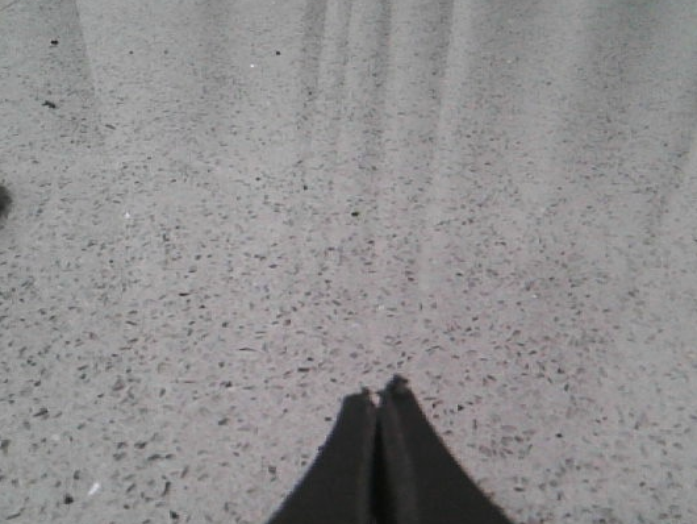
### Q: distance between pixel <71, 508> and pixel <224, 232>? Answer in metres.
about 0.112 metres

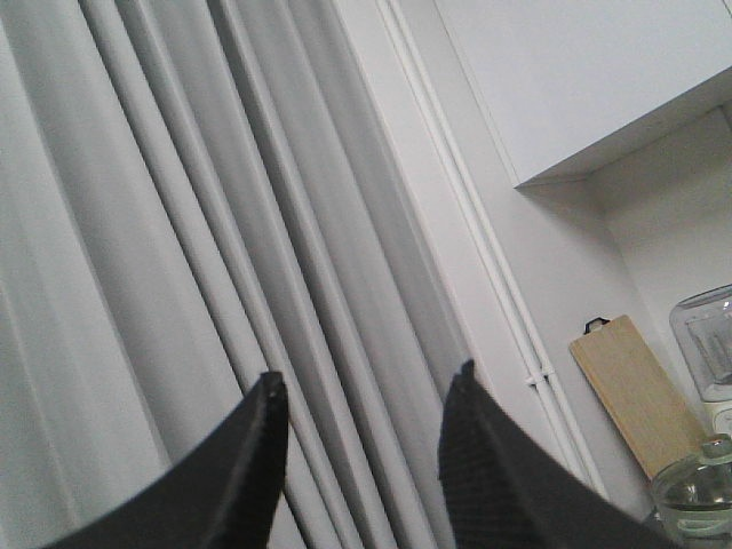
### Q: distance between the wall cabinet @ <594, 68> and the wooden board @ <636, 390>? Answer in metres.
about 0.721 metres

